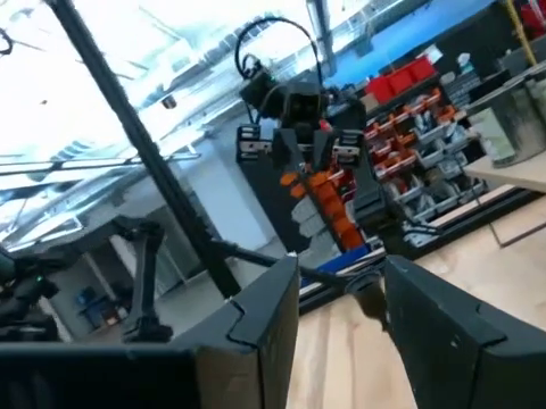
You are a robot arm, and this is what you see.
Camera-to-pixel (x=524, y=231) range? Answer in a sentence. Answer: Its depth is about 0.58 meters.
Guess how far pixel (x=82, y=127) is from the lens. Tell me briefly. Answer: Approximately 4.56 meters.
Tell me how much more distant pixel (x=204, y=41) is than pixel (x=452, y=274). Answer in a sentence. Answer: It's 3.69 meters deeper.
Taking 2 meters as the threshold, is pixel (x=88, y=189) beyond it from the camera? Answer: yes
Has pixel (x=443, y=252) got more than 0.5 meters of space between it and the camera? Answer: yes
Find the distance between pixel (x=443, y=252) and pixel (x=524, y=231). Tell me briefly. Answer: roughly 0.15 meters
Estimate depth: pixel (x=412, y=94). Tell me briefly. Answer: Roughly 2.19 meters from the viewpoint.
Please determine how far apart pixel (x=452, y=274) and pixel (x=82, y=127) are. Tell me briefly. Answer: Around 4.83 meters, point to point.
